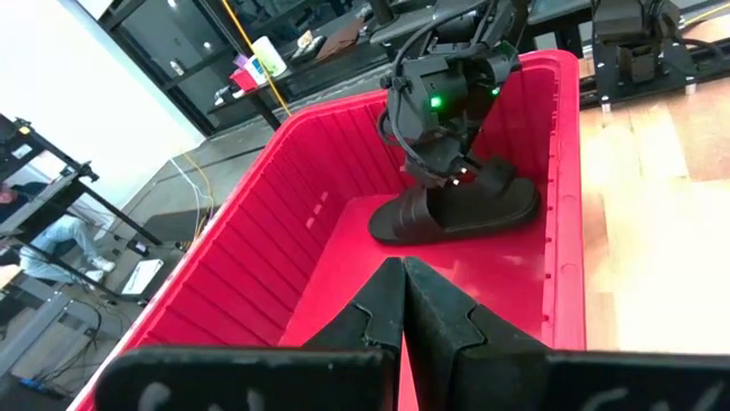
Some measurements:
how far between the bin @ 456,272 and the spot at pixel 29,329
288.3 centimeters
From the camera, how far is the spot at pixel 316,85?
401.0 centimeters
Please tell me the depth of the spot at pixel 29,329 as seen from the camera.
225.5 centimeters
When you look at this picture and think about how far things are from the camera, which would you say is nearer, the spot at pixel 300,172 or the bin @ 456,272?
the bin @ 456,272
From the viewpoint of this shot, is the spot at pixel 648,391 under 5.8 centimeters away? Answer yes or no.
yes
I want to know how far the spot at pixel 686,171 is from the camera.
47.5 centimeters
